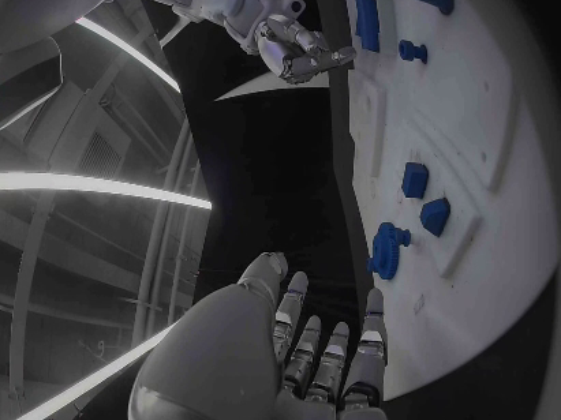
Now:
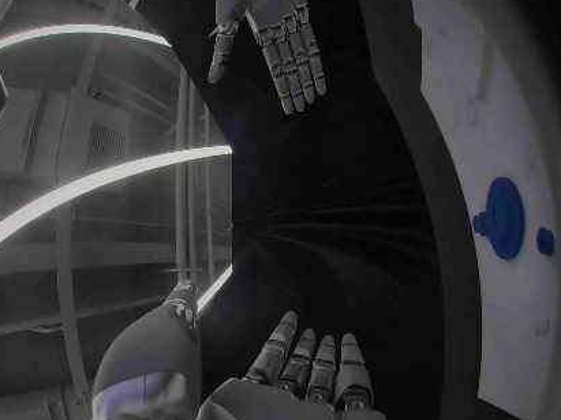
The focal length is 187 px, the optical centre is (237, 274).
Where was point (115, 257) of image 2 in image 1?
[81, 265]
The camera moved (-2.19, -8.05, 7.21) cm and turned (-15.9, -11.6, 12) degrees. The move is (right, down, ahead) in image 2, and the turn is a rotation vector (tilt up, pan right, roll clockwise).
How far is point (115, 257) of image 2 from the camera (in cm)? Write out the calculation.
In image 1: (81, 265)
Lens distortion: too large to triangulate
Depth ≈ 172.1 cm
